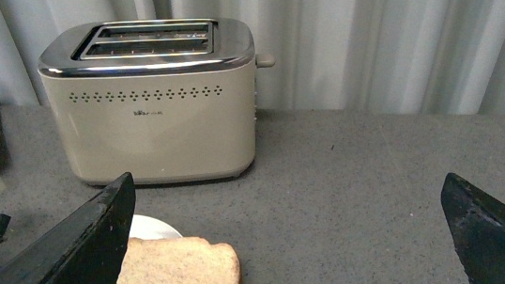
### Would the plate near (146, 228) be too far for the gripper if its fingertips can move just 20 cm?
Yep

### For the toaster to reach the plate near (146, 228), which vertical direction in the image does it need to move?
down

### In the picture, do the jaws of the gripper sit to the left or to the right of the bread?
right

